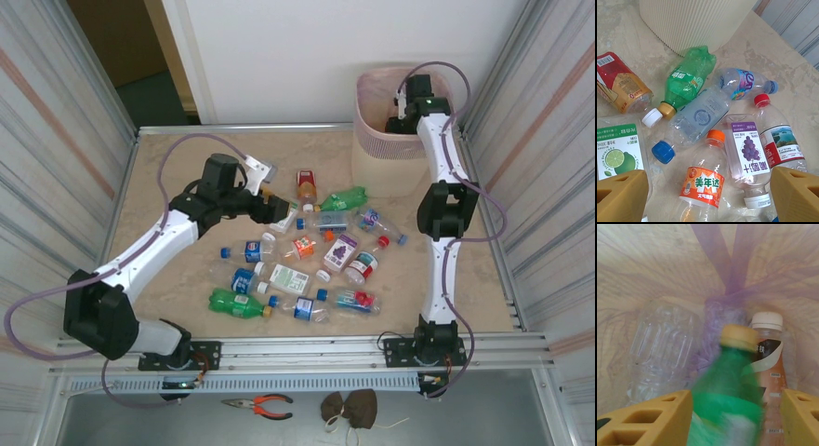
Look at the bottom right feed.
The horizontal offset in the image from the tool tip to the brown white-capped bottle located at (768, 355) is 1.2 in right.
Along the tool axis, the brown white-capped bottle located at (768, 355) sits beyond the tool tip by 3.5 in.
